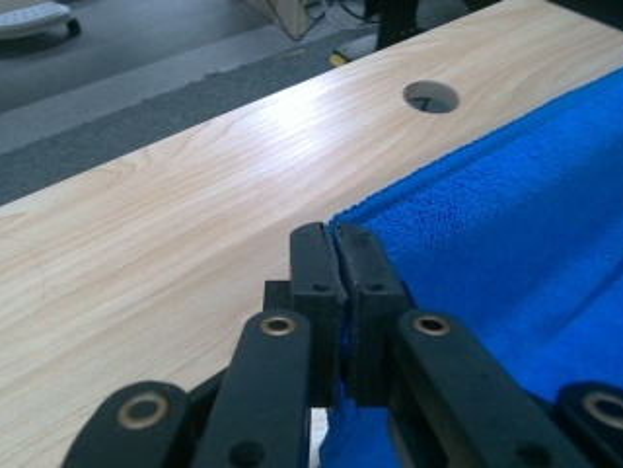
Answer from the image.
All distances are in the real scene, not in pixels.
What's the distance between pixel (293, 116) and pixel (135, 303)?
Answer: approximately 0.20 m
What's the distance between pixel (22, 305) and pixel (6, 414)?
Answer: approximately 0.06 m
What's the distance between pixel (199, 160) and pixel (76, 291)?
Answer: approximately 0.13 m
